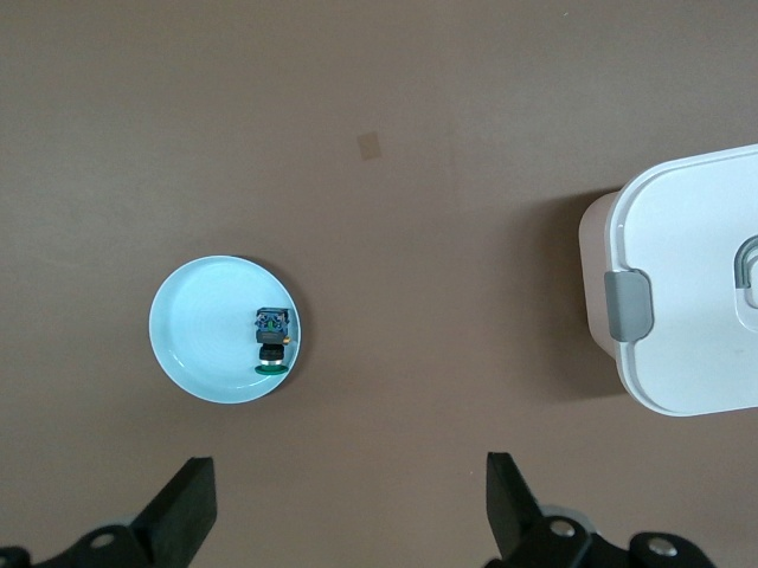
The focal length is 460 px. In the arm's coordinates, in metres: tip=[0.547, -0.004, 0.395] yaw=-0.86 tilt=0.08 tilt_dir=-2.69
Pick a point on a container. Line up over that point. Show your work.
Container: at (699, 297)
Spot straight below the gripper: (381, 285)
Offset right in the picture: about 0.280 m
Offset up in the picture: about 0.011 m, after correcting for the viewing angle (in raw pixels, the point is below the landing spot)
Picture right, in the arm's axes = (cos(yaw), sin(yaw)) = (cos(-0.86), sin(-0.86)) = (0.652, -0.758)
Picture up, in the arm's axes = (-sin(yaw), cos(yaw)) = (0.758, 0.652)
Move = offset right * picture right + offset up * picture up = 0.280 * (0.652, -0.758) + 0.011 * (0.758, 0.652) = (0.191, -0.205) m
Goal = tip + move = (0.547, -0.004) + (0.191, -0.205) = (0.738, -0.209) m
Distance to move = sqrt(0.191^2 + (-0.205)^2) = 0.280 m
Already lined up (within 0.02 m)? 0.280 >= 0.02, so no
